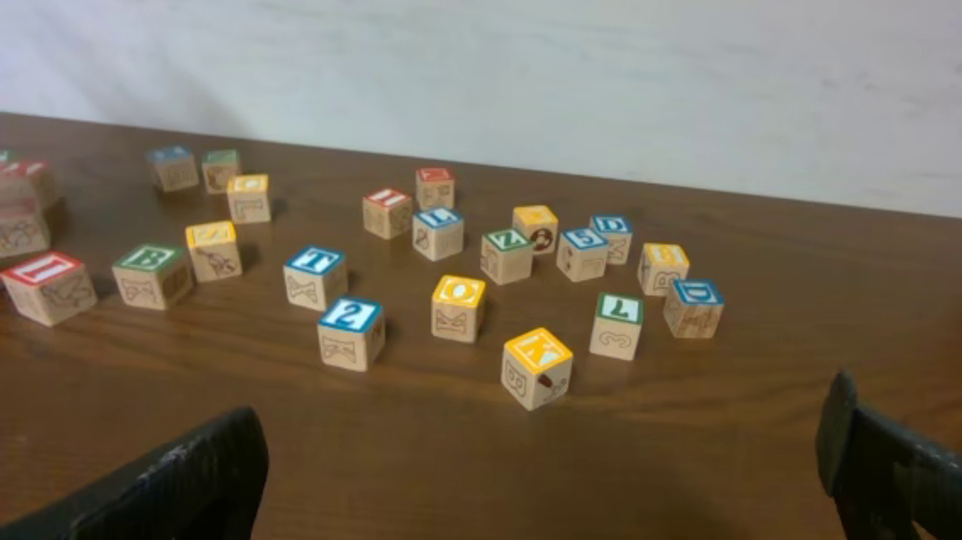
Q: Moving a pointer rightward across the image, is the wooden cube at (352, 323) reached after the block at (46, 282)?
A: yes
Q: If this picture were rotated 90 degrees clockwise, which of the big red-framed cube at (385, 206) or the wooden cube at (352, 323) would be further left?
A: the wooden cube
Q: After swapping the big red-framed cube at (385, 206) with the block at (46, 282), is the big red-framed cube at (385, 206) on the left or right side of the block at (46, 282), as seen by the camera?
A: left
